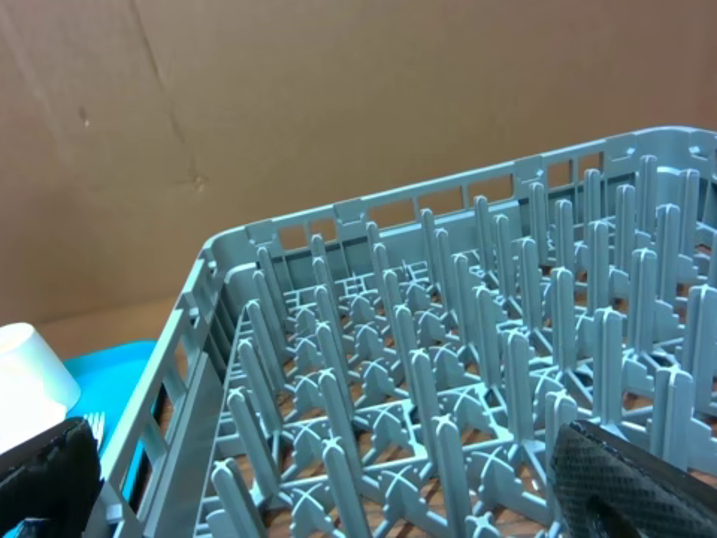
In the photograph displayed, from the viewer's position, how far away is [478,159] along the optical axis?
0.579m

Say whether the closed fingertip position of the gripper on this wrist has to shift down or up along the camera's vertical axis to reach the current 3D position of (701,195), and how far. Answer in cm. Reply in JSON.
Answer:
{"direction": "up", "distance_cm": 10.0}

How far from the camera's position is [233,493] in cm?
25.2

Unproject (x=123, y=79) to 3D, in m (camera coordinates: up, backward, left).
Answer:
(0.209, -0.514, 0.260)

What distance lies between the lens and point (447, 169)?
1.910ft

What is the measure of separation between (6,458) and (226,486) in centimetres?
19.8

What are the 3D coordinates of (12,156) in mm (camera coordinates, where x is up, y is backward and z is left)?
(134, -543, 410)

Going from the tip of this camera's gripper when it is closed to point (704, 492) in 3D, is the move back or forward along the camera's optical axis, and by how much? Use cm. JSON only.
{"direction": "back", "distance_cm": 2.7}

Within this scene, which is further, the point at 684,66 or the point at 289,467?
the point at 684,66

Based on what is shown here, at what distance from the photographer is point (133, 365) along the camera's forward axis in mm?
487

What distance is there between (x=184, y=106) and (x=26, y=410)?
346 mm

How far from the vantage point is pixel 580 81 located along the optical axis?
0.548 meters

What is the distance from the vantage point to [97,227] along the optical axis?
59.1cm

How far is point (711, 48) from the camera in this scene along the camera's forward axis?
21.28 inches

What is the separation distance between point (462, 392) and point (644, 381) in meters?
0.113

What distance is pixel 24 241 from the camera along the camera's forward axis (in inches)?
23.35

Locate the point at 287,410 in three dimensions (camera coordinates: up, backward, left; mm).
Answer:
(-114, -388, 58)

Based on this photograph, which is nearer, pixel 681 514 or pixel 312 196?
pixel 681 514

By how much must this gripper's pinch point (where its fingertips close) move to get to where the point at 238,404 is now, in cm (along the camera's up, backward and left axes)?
(-4.3, -17.8, 6.2)

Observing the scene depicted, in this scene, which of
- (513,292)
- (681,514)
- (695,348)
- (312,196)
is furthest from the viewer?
(312,196)

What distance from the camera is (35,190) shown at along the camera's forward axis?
56.4cm

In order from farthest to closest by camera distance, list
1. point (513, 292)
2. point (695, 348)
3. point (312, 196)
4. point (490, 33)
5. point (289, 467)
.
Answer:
point (312, 196), point (490, 33), point (513, 292), point (289, 467), point (695, 348)

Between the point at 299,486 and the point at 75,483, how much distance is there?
23.5cm

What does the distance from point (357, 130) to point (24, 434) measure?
17.58 inches

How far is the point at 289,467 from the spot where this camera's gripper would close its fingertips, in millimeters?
265

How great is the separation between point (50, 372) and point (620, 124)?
2.154ft
